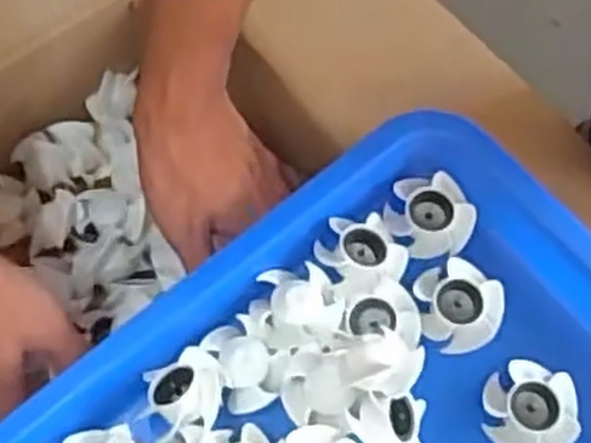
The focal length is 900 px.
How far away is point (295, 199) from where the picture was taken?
0.46m

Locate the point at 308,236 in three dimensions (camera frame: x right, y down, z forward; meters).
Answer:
(0.007, 0.007, 0.454)

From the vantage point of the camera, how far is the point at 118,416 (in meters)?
0.42

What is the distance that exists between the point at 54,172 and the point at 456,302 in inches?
10.38

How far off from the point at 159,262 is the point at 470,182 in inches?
7.24

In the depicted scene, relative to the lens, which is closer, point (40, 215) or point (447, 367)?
point (447, 367)

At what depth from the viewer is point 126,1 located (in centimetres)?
52.6

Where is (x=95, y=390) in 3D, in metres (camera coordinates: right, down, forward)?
(-0.094, 0.079, 0.419)

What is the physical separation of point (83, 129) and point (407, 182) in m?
0.22

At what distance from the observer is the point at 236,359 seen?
1.405 feet

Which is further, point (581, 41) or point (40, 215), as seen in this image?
point (581, 41)

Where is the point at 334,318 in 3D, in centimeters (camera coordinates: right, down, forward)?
(1.9, 4.7, 43.1)

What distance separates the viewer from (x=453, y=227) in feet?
1.49

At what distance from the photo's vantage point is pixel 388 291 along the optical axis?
0.44 meters

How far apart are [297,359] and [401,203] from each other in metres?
0.10

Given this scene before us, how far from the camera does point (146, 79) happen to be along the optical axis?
1.404ft

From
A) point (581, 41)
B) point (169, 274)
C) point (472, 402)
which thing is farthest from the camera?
point (581, 41)

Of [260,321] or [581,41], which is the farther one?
[581,41]

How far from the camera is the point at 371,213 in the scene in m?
0.46

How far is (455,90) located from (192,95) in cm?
19.0

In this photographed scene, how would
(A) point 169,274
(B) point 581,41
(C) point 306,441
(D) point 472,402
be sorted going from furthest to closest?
(B) point 581,41 > (A) point 169,274 > (D) point 472,402 > (C) point 306,441

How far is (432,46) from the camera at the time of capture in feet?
1.84

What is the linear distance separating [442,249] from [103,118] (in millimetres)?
251
